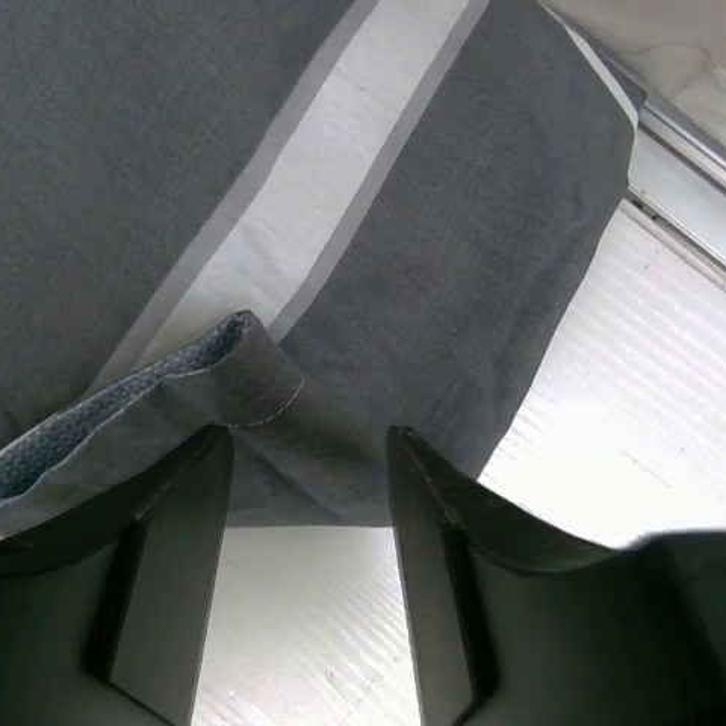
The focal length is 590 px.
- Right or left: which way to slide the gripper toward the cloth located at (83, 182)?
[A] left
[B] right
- A
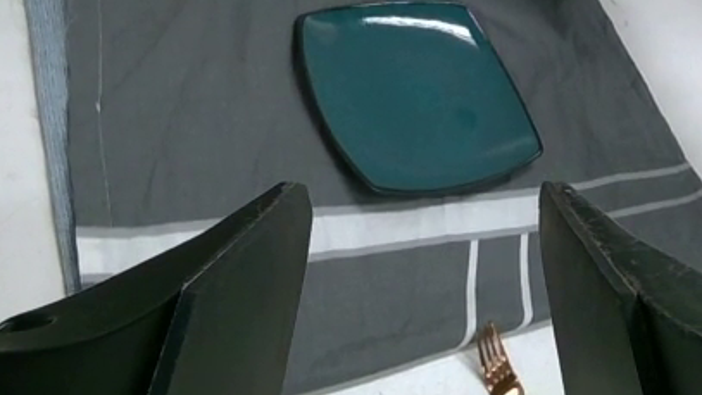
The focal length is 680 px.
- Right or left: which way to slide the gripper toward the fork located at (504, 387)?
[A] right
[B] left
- A
